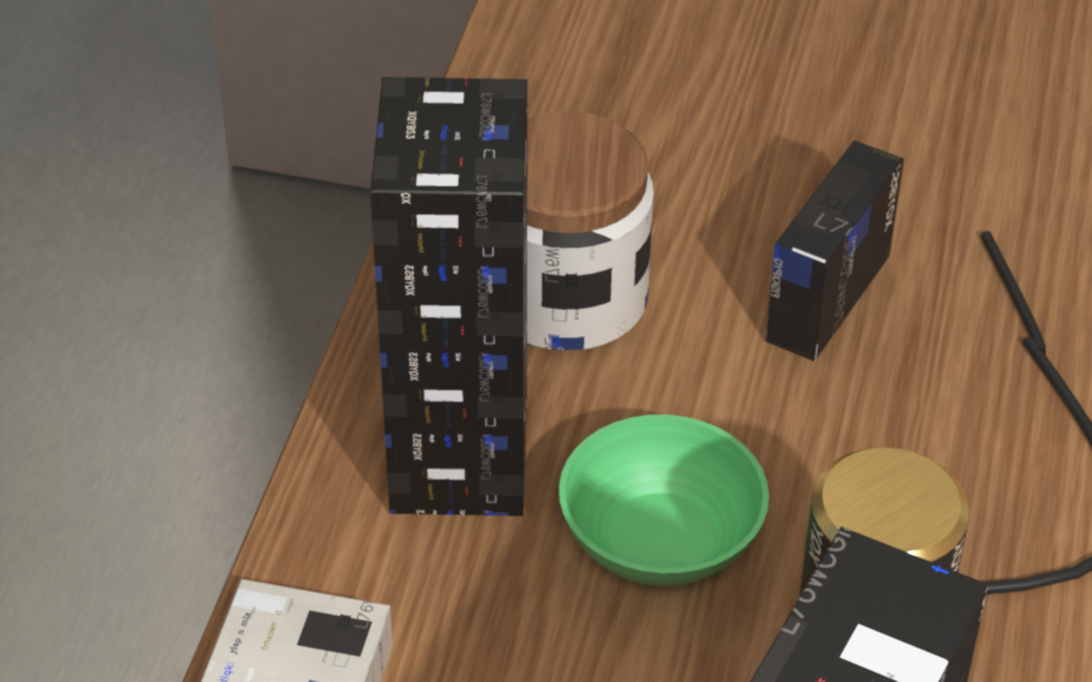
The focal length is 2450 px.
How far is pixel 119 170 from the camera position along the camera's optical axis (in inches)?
100.91

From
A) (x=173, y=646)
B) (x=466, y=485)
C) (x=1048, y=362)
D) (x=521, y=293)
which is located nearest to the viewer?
(x=521, y=293)

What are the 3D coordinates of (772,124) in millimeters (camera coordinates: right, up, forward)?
(128, 123, 1387)

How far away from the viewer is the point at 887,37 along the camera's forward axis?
1442 mm

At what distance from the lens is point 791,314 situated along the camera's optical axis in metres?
1.24

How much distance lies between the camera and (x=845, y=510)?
102.5 cm

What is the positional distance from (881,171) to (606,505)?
231 mm

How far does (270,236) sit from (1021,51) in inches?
47.26

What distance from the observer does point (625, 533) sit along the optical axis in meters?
1.17

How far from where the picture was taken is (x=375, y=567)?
1159 millimetres

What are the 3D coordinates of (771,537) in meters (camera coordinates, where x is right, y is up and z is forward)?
(0.108, -0.094, 1.173)

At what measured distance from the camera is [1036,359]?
1.25 m

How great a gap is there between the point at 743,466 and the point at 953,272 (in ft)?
0.68

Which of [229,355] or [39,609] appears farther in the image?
[229,355]

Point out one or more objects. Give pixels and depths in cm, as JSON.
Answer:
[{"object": "jar", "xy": [585, 230], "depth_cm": 119.8}, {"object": "box", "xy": [452, 291], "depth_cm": 107.3}]

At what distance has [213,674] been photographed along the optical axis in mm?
1076

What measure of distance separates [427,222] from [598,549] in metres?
0.18

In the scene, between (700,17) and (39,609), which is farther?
(39,609)
